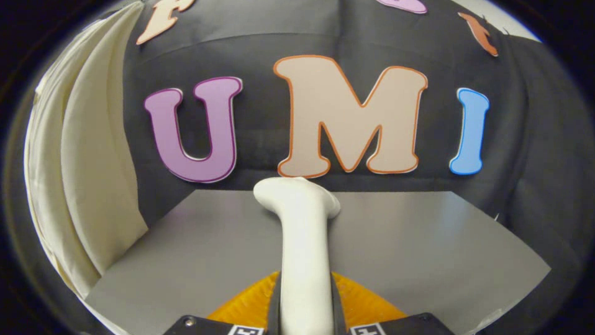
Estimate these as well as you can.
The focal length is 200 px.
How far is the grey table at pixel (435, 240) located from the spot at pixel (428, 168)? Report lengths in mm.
Somewhere around 345mm.
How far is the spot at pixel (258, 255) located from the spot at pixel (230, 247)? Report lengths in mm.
Somewhere around 37mm.
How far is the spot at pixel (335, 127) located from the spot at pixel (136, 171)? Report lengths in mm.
Somewhere around 578mm.
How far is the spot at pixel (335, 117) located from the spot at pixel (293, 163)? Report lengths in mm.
Somewhere around 153mm.
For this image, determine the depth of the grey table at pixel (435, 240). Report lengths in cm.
About 20.3cm from the camera.
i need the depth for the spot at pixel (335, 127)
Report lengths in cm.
The camera is 44.0cm from the spot at pixel (335, 127).
